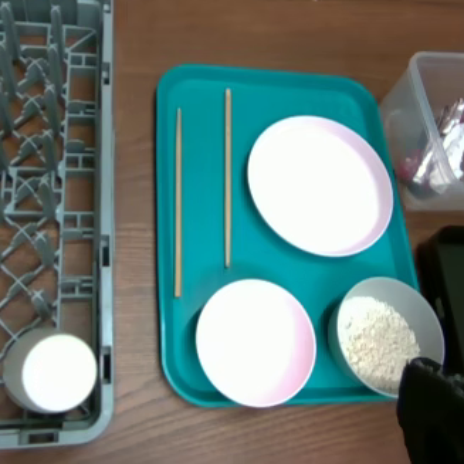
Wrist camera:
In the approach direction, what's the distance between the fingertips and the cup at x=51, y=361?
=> 19.3 centimetres.
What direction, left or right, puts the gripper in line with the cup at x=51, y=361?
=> Left.
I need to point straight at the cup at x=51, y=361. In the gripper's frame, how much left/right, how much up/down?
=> Left 9.7 centimetres / down 18.2 centimetres.
